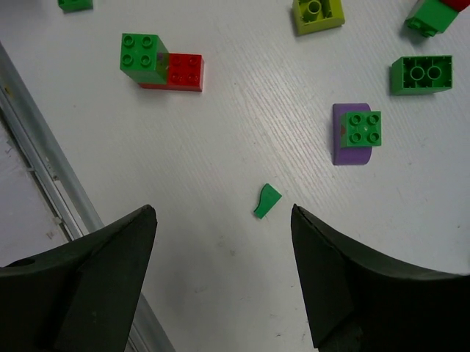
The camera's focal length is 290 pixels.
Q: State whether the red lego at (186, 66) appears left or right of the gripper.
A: left
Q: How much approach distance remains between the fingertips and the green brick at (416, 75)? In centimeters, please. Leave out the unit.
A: 17.5
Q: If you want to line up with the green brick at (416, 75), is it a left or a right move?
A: right
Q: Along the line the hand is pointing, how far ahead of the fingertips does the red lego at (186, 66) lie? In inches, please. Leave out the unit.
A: 7.2
